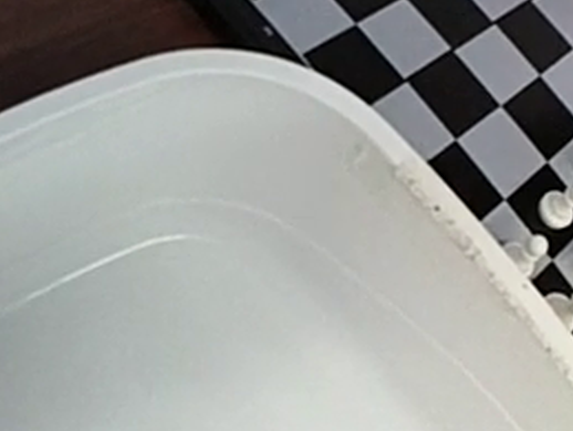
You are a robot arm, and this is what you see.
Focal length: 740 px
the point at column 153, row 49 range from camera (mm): 298
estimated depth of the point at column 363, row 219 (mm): 233
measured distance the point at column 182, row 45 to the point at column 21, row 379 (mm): 151
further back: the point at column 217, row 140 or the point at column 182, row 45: point at column 182, row 45
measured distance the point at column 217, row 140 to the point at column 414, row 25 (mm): 129
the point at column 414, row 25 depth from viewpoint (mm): 317
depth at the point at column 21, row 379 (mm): 234
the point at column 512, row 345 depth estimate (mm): 213
